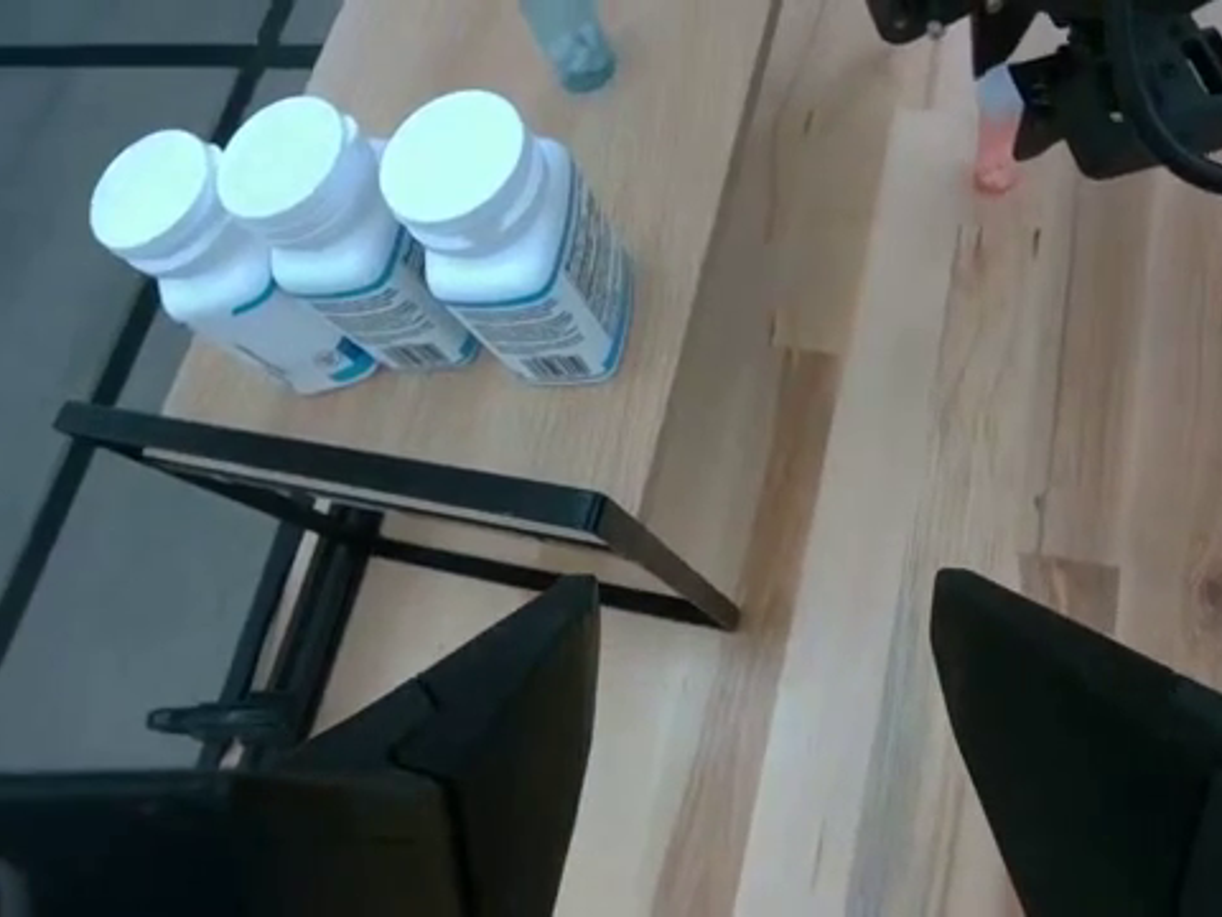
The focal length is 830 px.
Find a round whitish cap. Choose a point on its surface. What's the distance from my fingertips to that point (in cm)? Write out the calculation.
Where the fingertips would meet: at (763, 612), depth ≈ 11.0 cm
Round whitish cap: at (156, 212), depth ≈ 21.9 cm
Forward = object depth - fingertip depth = 21.9 - 11.0 = 10.9 cm
Right of the fingertips ≈ -15.2 cm
Down from the fingertips ≈ -8.8 cm
Straight-line distance = √(forward² + right² + down²) = √(10.9² + (-15.2)² + (-8.8)²) = 20.7 cm
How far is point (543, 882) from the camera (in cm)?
8.2
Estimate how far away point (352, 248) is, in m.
0.225
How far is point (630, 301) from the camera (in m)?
0.266
